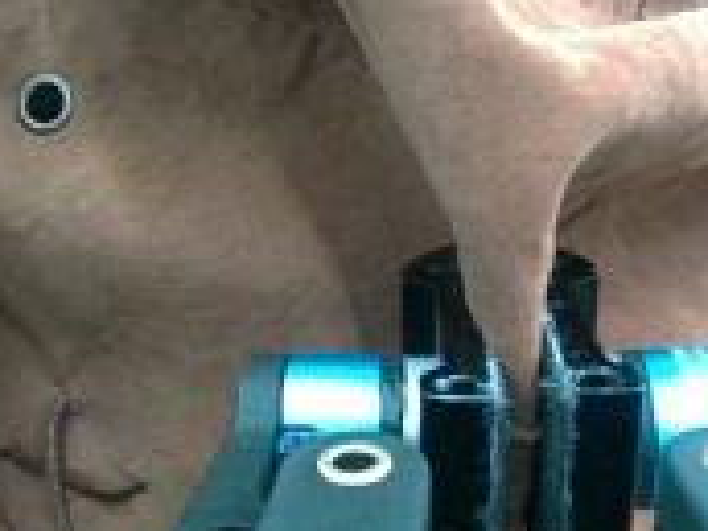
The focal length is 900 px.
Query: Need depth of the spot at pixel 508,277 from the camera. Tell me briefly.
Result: The spot at pixel 508,277 appears at a camera distance of 0.093 m.
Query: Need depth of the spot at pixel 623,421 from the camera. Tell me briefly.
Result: The spot at pixel 623,421 appears at a camera distance of 0.082 m.
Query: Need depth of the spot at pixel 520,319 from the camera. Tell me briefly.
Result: The spot at pixel 520,319 appears at a camera distance of 0.093 m.
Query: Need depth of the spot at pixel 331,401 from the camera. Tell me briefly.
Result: The spot at pixel 331,401 appears at a camera distance of 0.086 m.
